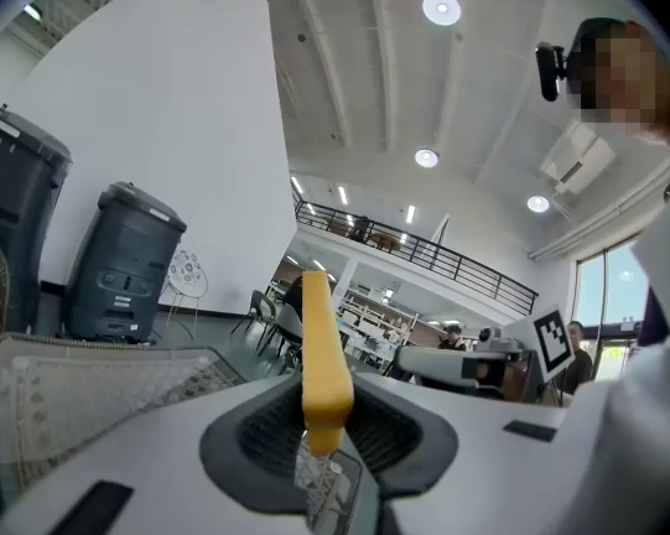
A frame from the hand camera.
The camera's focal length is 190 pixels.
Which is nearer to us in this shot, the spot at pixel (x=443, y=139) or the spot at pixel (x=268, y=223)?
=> the spot at pixel (x=268, y=223)
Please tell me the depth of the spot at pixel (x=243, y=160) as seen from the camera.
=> roughly 2.01 m
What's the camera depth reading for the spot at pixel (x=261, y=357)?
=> roughly 2.10 m
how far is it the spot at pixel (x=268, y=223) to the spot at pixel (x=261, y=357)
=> roughly 2.03 m
